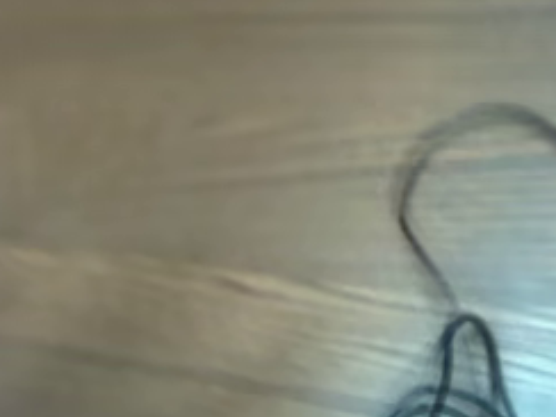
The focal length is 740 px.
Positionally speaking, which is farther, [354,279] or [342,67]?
[342,67]

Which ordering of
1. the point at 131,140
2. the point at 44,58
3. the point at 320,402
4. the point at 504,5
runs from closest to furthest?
the point at 320,402 → the point at 504,5 → the point at 131,140 → the point at 44,58

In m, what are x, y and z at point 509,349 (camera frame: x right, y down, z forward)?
(0.147, 0.089, 0.457)

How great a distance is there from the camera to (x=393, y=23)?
21.90 inches

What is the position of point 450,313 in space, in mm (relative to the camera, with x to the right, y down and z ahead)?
(113, 69, 477)

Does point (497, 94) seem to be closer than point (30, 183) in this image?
Yes

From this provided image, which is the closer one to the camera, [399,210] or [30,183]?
[399,210]

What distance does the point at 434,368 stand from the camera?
0.470 metres

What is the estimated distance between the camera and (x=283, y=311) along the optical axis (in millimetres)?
520

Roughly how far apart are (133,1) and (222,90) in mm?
134

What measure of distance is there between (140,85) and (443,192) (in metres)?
0.273

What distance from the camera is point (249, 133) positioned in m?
0.573

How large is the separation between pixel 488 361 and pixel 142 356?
0.250m

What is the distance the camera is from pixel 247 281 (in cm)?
53.7

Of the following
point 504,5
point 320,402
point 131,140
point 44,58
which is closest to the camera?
point 320,402

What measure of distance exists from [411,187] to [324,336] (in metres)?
0.119

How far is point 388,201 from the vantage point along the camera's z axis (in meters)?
0.516

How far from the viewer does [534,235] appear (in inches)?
18.58

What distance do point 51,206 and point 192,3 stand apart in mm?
205

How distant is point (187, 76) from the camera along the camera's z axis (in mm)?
610

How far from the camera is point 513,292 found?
1.529 feet

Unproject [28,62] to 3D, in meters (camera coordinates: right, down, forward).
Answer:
(-0.221, -0.130, 0.679)

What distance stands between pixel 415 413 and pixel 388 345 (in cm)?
4.7
